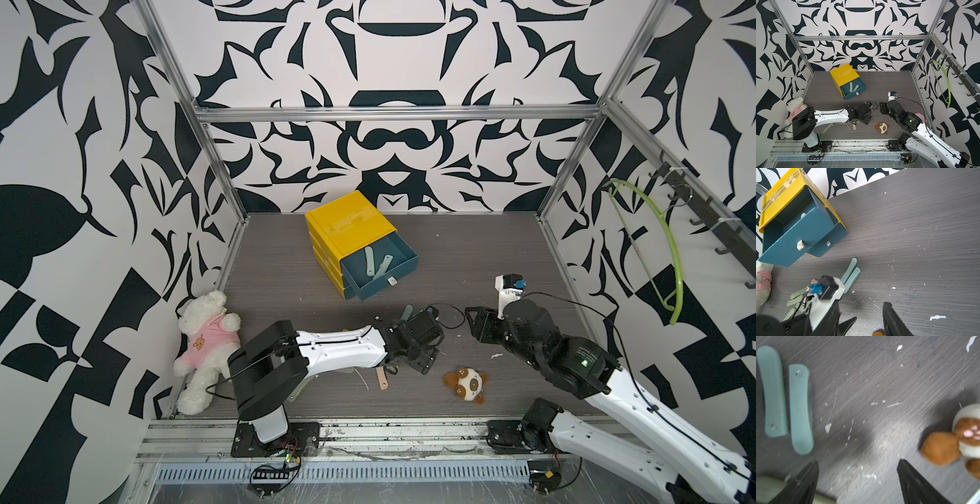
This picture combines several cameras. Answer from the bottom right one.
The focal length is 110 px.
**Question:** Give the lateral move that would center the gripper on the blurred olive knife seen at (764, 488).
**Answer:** 98 mm to the left.

